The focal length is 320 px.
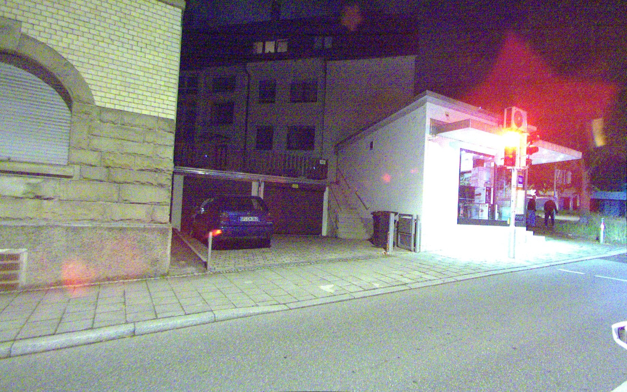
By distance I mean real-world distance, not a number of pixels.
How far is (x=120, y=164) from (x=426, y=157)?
737cm

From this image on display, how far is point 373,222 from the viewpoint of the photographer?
994cm

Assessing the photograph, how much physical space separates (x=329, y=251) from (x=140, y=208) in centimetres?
444

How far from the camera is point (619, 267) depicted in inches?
304

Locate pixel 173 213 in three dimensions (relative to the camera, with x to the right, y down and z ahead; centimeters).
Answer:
(-521, 53, 1177)

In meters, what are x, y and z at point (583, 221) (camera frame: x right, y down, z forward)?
(13.22, 1.10, 15.91)

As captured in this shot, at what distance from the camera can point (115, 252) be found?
5189 millimetres

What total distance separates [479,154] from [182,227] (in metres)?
11.0

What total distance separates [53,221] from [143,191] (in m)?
1.27

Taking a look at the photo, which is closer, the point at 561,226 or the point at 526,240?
the point at 526,240

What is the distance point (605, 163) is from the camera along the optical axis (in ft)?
115

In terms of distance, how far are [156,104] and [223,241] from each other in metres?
4.65

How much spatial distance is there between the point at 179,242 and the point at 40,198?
4.08 meters

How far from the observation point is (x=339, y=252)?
801cm

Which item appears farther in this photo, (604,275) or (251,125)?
(251,125)

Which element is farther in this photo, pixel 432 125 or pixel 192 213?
pixel 192 213

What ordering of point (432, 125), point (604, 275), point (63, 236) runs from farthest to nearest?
point (432, 125) > point (604, 275) > point (63, 236)

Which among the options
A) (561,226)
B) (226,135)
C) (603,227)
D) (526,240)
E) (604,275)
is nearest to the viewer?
(604,275)

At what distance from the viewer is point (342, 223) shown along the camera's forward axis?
12731mm

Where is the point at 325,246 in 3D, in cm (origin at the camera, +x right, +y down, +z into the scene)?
(27, 129, 900)

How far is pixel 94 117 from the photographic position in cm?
510

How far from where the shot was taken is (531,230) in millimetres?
14424

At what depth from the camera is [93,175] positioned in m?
5.07
